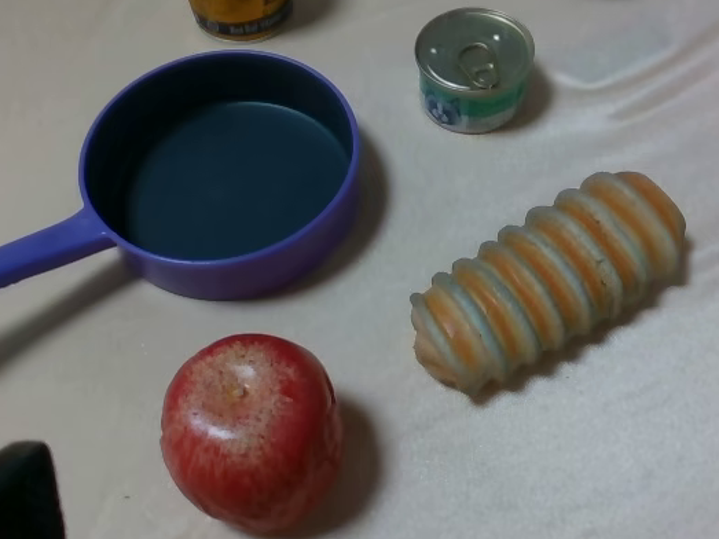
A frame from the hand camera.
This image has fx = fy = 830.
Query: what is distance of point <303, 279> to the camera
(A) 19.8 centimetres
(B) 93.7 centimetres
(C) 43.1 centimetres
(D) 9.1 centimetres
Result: (C) 43.1 centimetres
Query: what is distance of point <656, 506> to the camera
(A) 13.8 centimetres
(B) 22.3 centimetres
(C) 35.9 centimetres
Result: (C) 35.9 centimetres
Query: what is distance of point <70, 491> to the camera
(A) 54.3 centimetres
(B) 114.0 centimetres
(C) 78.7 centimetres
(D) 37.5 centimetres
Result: (D) 37.5 centimetres
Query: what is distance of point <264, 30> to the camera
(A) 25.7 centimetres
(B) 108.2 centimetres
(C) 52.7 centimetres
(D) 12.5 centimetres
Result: (C) 52.7 centimetres
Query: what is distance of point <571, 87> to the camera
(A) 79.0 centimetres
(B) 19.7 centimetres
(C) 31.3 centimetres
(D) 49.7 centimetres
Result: (D) 49.7 centimetres
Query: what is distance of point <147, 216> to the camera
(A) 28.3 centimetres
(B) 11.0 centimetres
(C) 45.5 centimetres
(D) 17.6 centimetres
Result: (C) 45.5 centimetres
